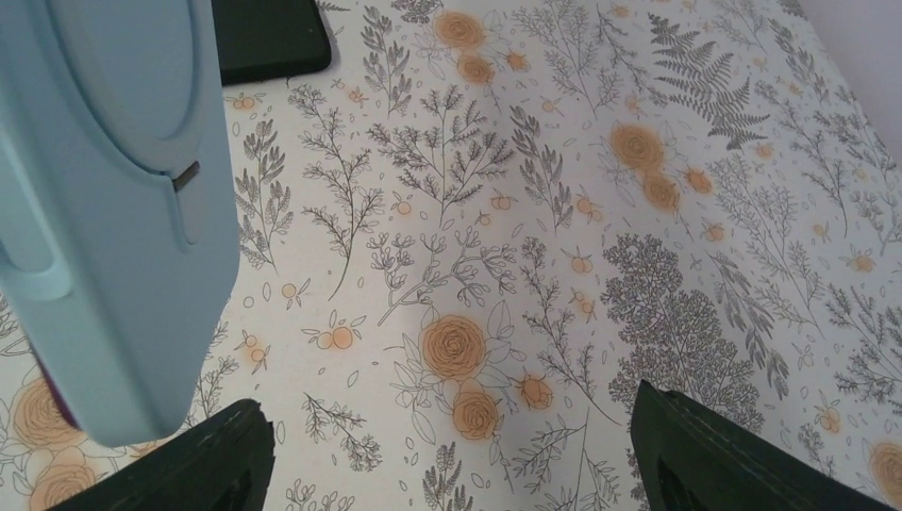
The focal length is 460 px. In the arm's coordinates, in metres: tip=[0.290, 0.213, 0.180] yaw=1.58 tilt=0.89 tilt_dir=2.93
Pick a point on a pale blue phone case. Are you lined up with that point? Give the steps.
Pale blue phone case: pixel (120, 245)
Spot straight below the gripper: (387, 447)
Offset right in the image ≈ -0.061 m
Offset up in the image ≈ 0.024 m
Image right, in the arm's axes = (cos(yaw), sin(yaw)) = (cos(1.58), sin(1.58)) = (-0.009, 1.000)
Image up, in the arm's axes = (-sin(yaw), cos(yaw)) = (-1.000, -0.009)
Move = offset right · image right + offset up · image up = -0.061 · (-0.009, 1.000) + 0.024 · (-1.000, -0.009) = (-0.023, -0.061) m
New position = tip + move = (0.290, 0.213) + (-0.023, -0.061) = (0.267, 0.152) m
Distance to move = √((-0.023)² + (-0.061)²) = 0.065 m
Lined up (within 0.02 m)? 0.065 ≥ 0.02, so no
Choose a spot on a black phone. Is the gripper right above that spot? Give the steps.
Black phone: pixel (270, 31)
Spot straight below the gripper: (387, 447)
Offset right in the image ≈ -0.101 m
Offset up in the image ≈ 0.274 m
Image right, in the arm's axes = (cos(yaw), sin(yaw)) = (cos(1.58), sin(1.58)) = (-0.009, 1.000)
Image up, in the arm's axes = (-sin(yaw), cos(yaw)) = (-1.000, -0.009)
Move = offset right · image right + offset up · image up = -0.101 · (-0.009, 1.000) + 0.274 · (-1.000, -0.009) = (-0.273, -0.103) m
New position = tip + move = (0.290, 0.213) + (-0.273, -0.103) = (0.017, 0.110) m
Distance to move = √((-0.273)² + (-0.103)²) = 0.292 m
Lined up (within 0.02 m)? 0.292 ≥ 0.02, so no
